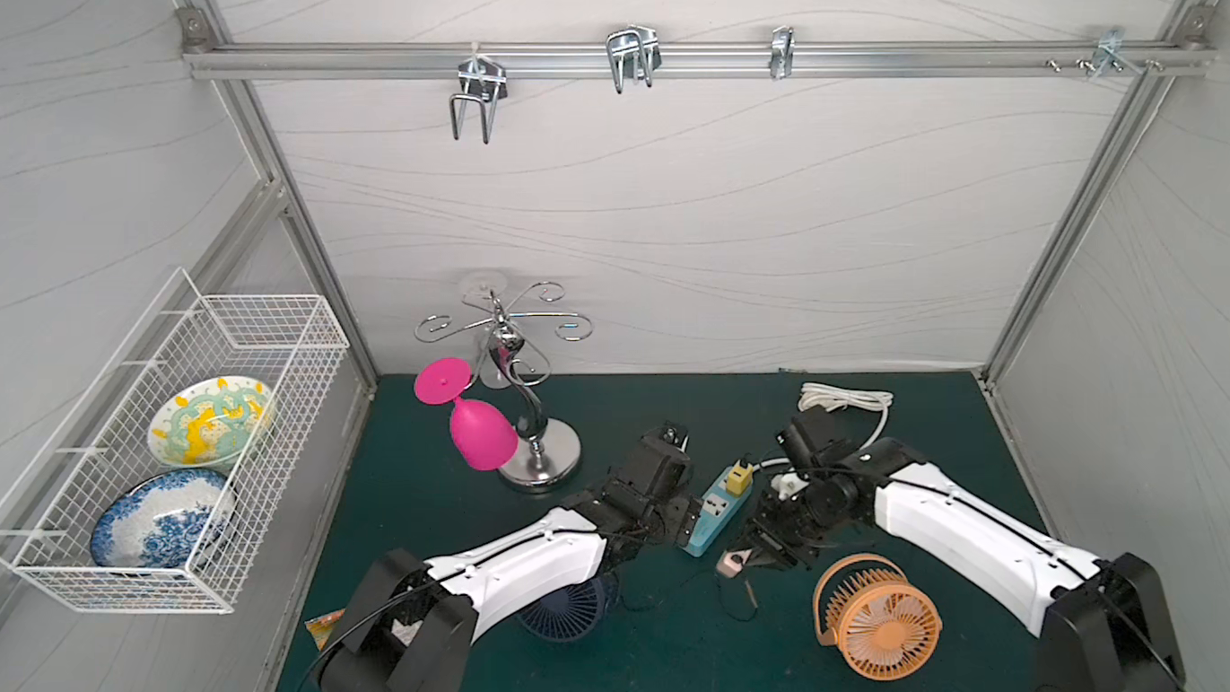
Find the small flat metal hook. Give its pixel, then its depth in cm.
(780, 60), 80.0 cm
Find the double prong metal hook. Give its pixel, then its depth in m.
(483, 78), 0.802 m
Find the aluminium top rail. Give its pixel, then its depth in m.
(205, 58), 0.787 m
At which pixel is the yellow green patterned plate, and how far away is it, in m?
(206, 424), 0.715 m
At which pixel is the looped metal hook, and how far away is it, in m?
(633, 51), 0.783 m
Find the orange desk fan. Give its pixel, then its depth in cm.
(884, 625), 82.3 cm
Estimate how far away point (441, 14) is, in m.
0.811
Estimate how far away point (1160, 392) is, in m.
0.860
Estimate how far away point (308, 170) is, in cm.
95.8
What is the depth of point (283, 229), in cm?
99.5
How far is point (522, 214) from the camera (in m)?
1.024
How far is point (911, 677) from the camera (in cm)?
83.4
